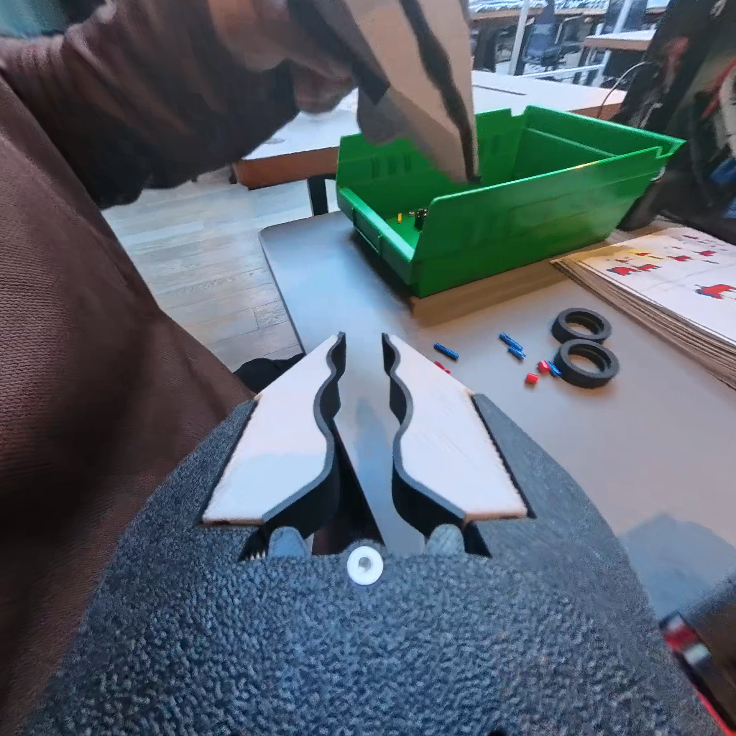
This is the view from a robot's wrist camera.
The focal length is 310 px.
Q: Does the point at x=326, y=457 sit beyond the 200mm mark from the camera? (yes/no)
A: No
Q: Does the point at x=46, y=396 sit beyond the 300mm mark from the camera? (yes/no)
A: No
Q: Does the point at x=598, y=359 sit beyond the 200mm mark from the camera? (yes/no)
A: Yes
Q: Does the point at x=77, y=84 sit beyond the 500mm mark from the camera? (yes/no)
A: No
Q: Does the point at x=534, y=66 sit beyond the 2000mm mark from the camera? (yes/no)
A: Yes
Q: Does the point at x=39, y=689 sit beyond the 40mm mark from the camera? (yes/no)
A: Yes
